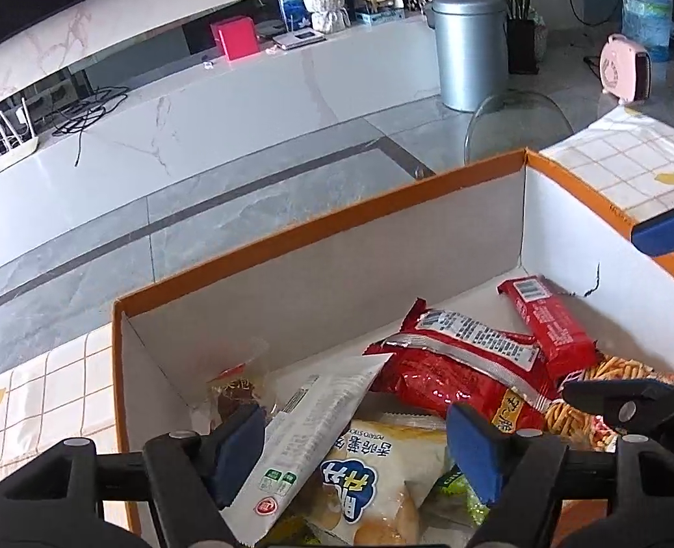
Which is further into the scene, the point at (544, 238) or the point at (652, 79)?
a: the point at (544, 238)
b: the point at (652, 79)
b

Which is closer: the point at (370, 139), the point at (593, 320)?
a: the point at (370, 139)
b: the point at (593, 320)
b

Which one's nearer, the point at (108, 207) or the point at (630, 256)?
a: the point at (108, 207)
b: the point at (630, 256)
b

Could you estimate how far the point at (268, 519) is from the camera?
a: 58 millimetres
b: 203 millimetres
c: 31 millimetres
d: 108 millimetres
b

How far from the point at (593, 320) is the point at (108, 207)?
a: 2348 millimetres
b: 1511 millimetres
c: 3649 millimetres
b

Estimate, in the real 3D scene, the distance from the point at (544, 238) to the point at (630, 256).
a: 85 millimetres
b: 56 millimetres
a

